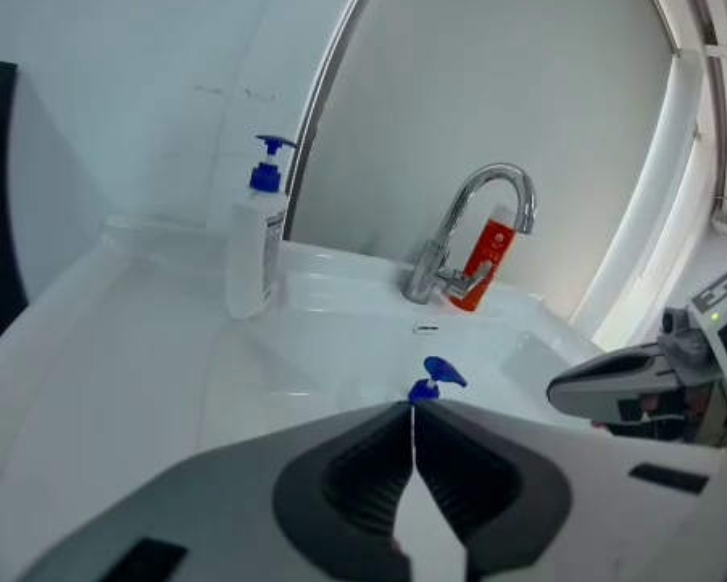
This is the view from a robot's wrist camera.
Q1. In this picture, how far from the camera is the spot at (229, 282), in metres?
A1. 0.262 metres

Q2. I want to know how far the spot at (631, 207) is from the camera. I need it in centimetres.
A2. 82.6 centimetres

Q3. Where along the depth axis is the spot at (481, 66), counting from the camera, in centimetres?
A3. 40.1 centimetres

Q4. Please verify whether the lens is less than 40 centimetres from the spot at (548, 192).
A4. no

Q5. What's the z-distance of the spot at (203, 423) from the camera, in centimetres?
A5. 18.7 centimetres

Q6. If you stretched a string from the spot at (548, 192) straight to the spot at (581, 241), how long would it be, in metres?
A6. 0.428 metres

